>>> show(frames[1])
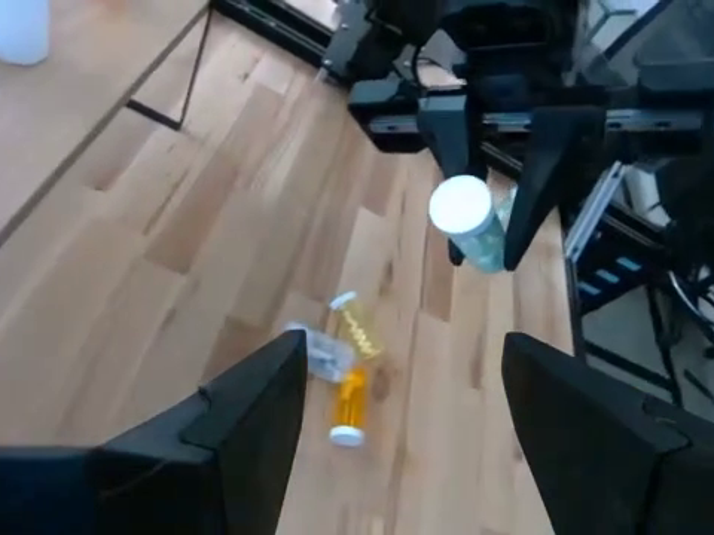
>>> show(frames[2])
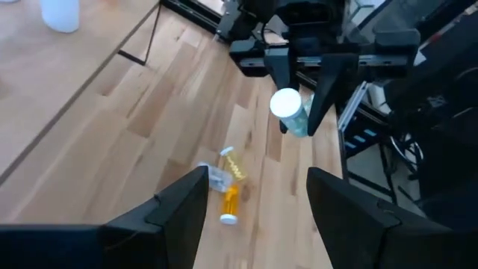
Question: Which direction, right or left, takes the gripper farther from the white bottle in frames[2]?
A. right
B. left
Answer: A.

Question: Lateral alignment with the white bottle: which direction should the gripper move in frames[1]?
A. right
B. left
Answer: B.

